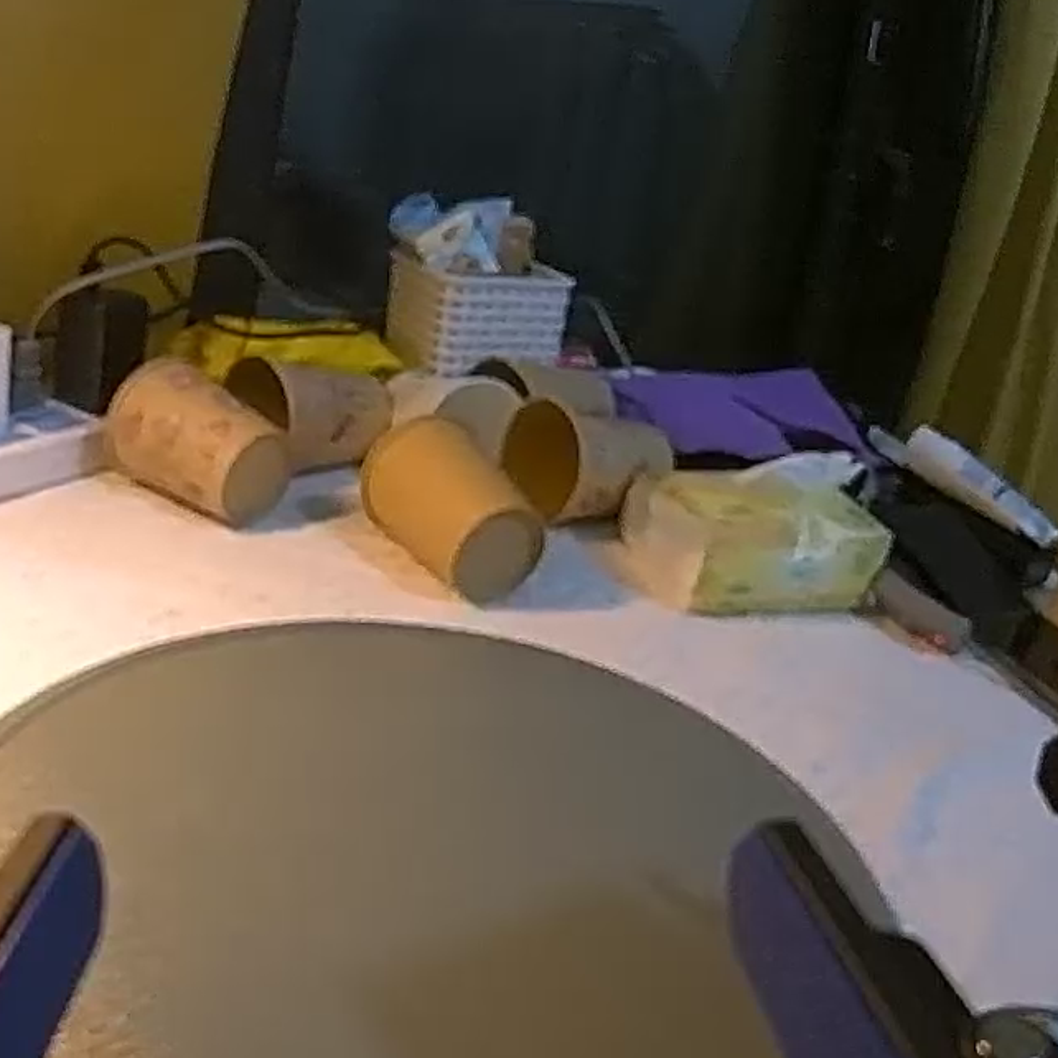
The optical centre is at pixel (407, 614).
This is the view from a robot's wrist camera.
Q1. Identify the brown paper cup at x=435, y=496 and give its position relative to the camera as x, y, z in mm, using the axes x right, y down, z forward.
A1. 12, -36, 462

